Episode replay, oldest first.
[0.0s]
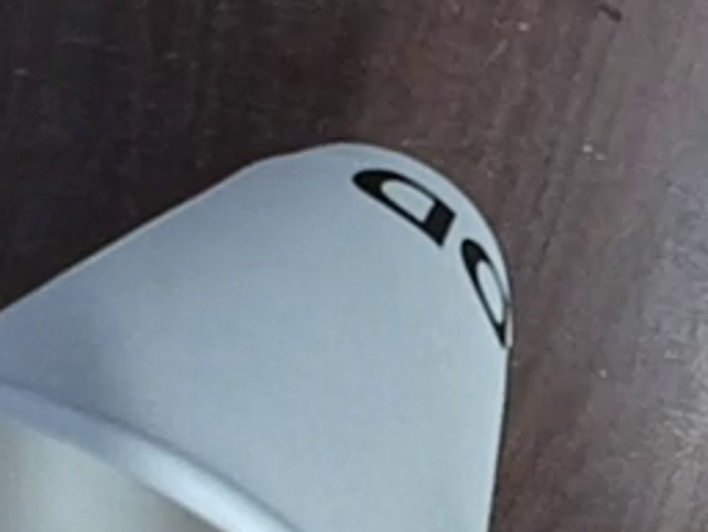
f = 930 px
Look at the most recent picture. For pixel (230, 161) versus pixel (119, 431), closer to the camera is pixel (119, 431).
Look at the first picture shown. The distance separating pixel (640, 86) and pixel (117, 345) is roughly two hundred seven millimetres.
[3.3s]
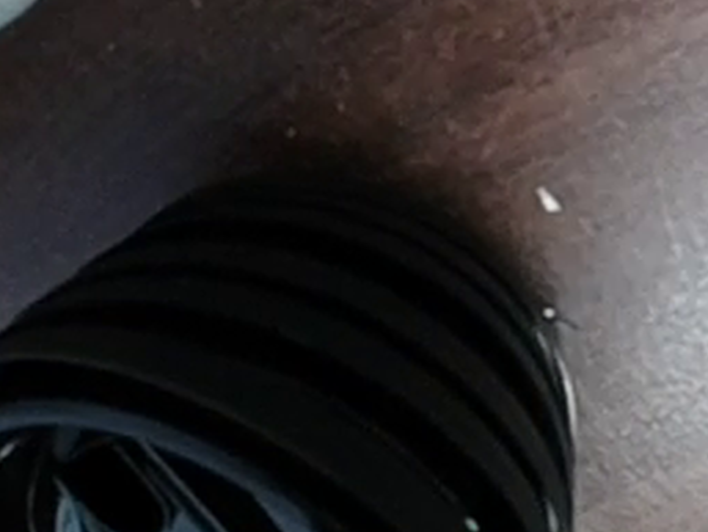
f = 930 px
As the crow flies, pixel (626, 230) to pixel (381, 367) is seventy millimetres.
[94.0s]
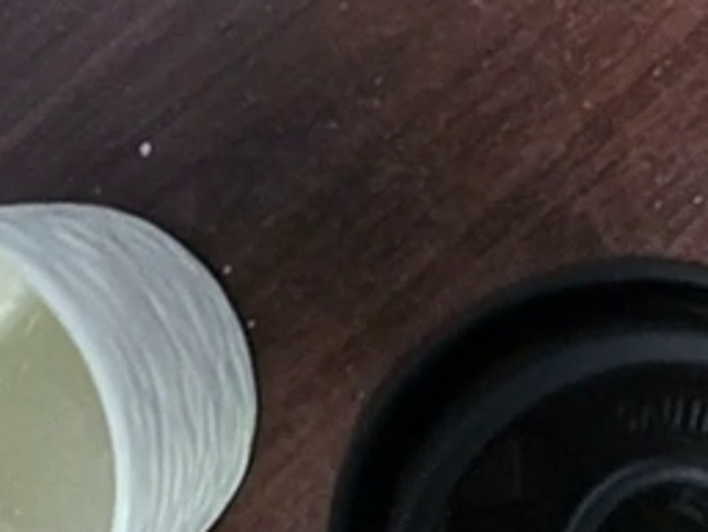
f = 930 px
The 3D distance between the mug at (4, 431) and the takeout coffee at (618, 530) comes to one hundred eighty-eight millimetres.
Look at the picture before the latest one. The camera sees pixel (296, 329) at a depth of ninety-eight millimetres.
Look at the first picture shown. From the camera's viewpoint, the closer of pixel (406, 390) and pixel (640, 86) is pixel (406, 390).
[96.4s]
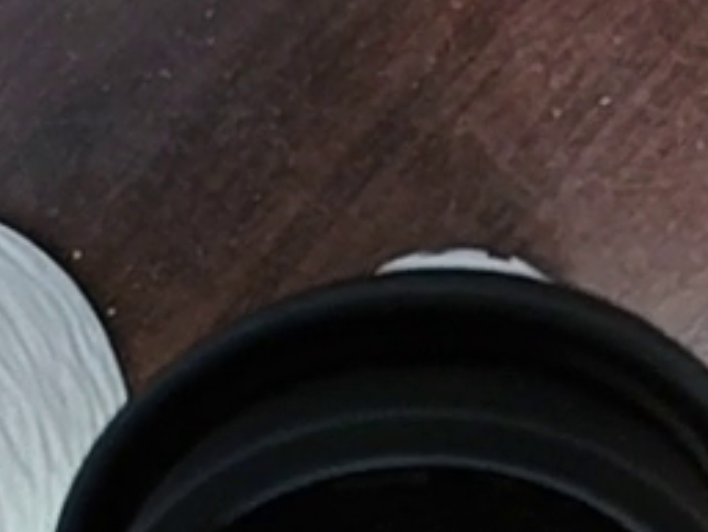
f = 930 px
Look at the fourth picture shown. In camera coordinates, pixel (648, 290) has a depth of one hundred ninety-eight millimetres.
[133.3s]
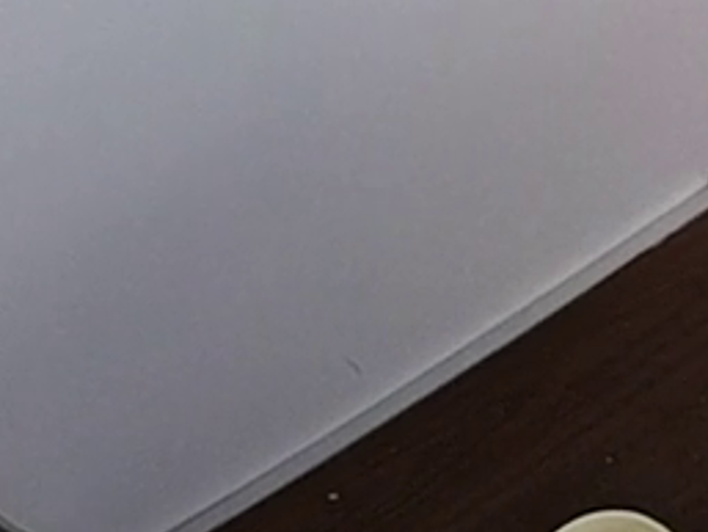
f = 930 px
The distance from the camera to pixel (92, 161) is five hundred forty-four millimetres.
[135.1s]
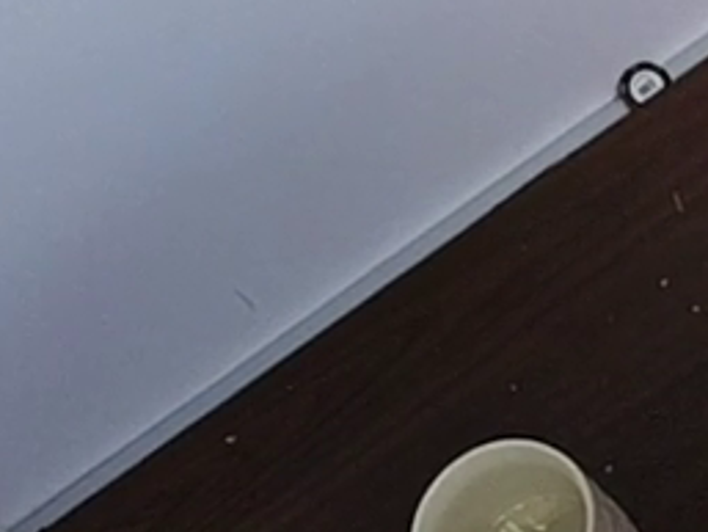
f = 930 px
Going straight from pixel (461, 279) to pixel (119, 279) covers two hundred thirty millimetres.
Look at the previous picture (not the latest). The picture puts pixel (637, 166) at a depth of six hundred sixty millimetres.
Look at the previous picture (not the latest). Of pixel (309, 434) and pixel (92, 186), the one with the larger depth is pixel (309, 434).
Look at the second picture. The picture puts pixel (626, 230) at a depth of one hundred fifty-two millimetres.
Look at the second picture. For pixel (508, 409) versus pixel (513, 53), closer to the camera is pixel (508, 409).
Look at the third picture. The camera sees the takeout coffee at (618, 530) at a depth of one hundred fifteen millimetres.
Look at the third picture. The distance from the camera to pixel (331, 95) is two hundred forty millimetres.
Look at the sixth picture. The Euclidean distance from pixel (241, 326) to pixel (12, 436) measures one hundred ninety-four millimetres.
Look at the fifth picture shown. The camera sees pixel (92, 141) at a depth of five hundred thirty-seven millimetres.
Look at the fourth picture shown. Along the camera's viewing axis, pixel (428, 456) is eighty-three millimetres out.
